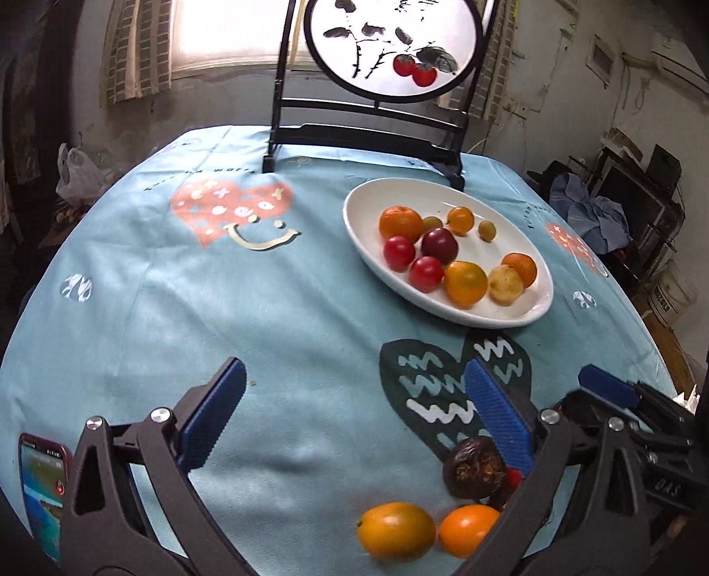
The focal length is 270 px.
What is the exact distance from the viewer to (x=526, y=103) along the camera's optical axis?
90.9 cm

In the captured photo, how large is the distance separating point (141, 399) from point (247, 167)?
360 mm

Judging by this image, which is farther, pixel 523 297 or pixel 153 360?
pixel 523 297

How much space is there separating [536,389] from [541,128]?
56.57 inches

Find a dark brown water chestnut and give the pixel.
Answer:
[472,465]

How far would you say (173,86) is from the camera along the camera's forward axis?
27.22 inches

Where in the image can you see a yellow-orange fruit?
(395, 530)

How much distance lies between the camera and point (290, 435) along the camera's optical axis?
5.67 inches

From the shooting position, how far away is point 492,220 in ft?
1.165

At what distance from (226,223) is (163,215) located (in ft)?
0.275

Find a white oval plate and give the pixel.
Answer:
[523,316]

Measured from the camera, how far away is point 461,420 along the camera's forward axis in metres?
0.164

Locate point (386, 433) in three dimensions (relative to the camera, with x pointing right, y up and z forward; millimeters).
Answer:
(21, -99, 156)

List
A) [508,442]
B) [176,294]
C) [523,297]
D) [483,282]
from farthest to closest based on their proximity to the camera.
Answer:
1. [523,297]
2. [483,282]
3. [176,294]
4. [508,442]

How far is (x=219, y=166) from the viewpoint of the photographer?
370mm

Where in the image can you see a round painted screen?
(390,44)

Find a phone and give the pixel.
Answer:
(42, 483)

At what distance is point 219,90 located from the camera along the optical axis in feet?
2.516

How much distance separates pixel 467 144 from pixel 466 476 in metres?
1.234

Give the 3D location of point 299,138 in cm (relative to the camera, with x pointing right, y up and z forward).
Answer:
(-9.6, 25.0, 42.3)

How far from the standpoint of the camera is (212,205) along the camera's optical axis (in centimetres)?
28.2

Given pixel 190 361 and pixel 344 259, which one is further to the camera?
pixel 344 259
